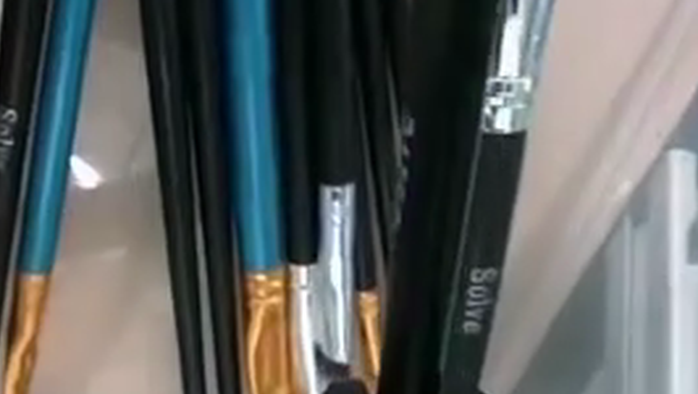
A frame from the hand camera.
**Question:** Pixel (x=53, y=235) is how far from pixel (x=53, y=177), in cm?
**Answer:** 1.1 cm

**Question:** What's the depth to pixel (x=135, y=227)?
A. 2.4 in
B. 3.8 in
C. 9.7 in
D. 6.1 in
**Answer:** D

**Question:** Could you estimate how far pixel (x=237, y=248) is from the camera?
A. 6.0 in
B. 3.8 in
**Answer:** A

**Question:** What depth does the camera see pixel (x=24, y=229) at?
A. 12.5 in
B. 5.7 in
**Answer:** B

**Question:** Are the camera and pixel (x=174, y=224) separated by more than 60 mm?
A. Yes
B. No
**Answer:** A

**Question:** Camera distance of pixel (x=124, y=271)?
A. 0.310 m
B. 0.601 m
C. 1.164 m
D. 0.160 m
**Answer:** D

